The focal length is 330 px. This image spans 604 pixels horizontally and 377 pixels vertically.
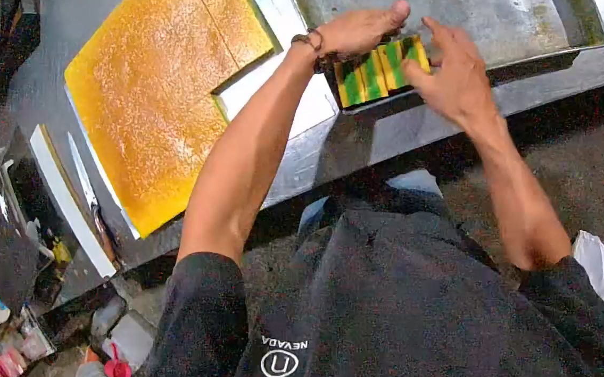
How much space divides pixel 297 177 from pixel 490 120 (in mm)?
314

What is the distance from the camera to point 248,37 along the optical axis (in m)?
0.465

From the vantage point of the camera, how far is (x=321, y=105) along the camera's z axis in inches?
19.66

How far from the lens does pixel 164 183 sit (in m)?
0.555

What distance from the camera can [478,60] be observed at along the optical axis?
0.987 feet

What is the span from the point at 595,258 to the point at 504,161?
4.368 feet

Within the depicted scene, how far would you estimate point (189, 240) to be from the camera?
0.945ft

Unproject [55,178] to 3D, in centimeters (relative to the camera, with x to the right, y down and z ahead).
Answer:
(-61.5, -4.5, 64.0)

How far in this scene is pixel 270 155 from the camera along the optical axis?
0.320 meters

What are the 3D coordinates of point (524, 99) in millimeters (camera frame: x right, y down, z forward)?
(350, -156, 425)

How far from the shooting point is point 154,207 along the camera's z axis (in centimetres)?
57.9

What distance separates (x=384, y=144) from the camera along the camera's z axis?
49.3cm

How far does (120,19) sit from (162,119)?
0.754ft

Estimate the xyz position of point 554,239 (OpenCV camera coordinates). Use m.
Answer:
(0.275, 0.050, 0.277)

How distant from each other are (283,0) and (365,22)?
0.213 metres

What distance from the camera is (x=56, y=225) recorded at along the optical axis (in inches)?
27.30
